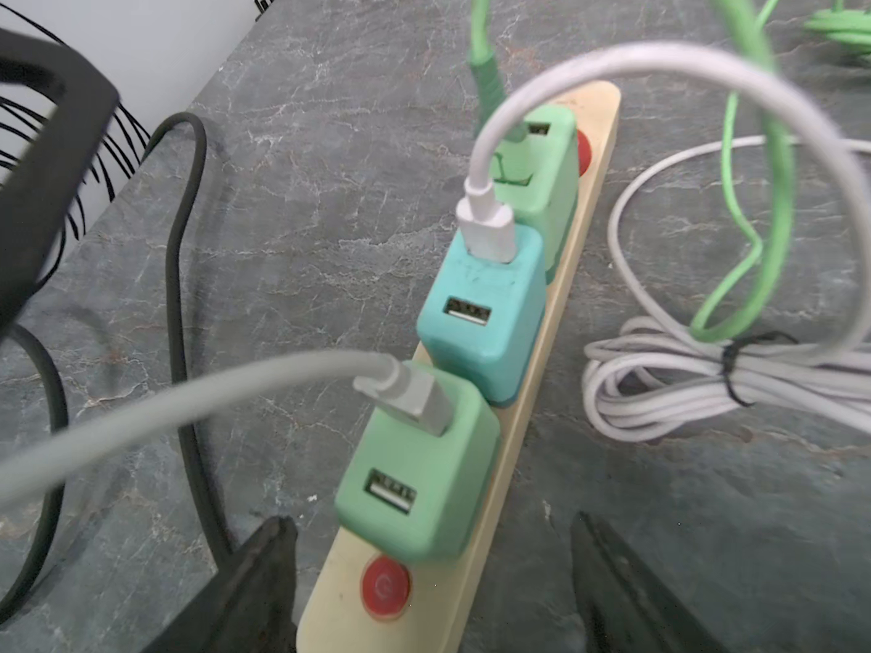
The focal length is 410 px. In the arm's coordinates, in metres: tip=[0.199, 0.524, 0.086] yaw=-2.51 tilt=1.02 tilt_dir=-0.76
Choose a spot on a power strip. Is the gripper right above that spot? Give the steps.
Power strip: at (424, 641)
Spot straight below the gripper: (437, 536)
Error right in the picture ≈ -0.016 m
Error up in the picture ≈ -0.025 m
Picture right, in the arm's axes = (cos(yaw), sin(yaw)) = (cos(-2.51), sin(-2.51)) = (-0.807, -0.590)
Picture up, in the arm's axes = (-sin(yaw), cos(yaw)) = (0.590, -0.807)
Move = error right × picture right + error up × picture up = -0.016 × (-0.807, -0.590) + (-0.025) × (0.590, -0.807) = (-0.002, 0.030) m
Target = tip + move = (0.199, 0.524) + (-0.002, 0.030) = (0.197, 0.554) m
Length of the move = √((-0.002)² + 0.030²) = 0.030 m
Lined up (within 0.02 m)? 0.030 ≥ 0.02, so no
